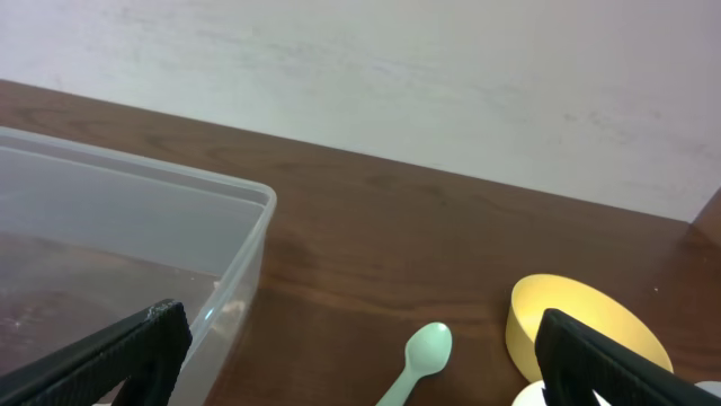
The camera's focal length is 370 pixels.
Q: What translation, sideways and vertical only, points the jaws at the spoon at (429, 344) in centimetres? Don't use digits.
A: Six centimetres right, then sixteen centimetres down.
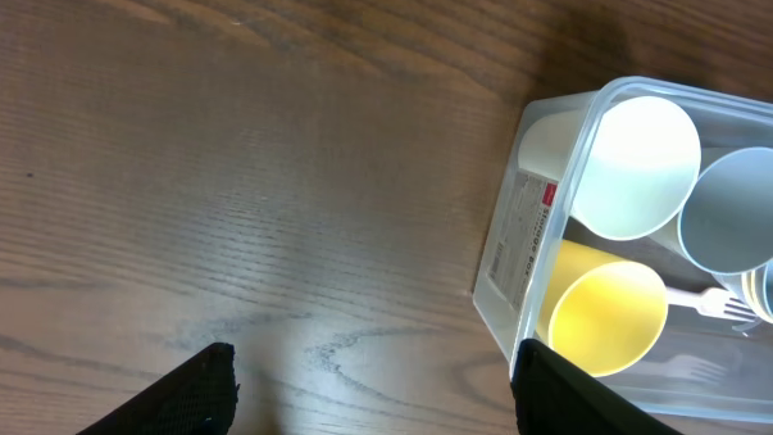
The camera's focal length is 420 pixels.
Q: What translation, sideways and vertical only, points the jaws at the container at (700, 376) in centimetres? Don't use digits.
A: Thirty-one centimetres right, then twenty-three centimetres down.
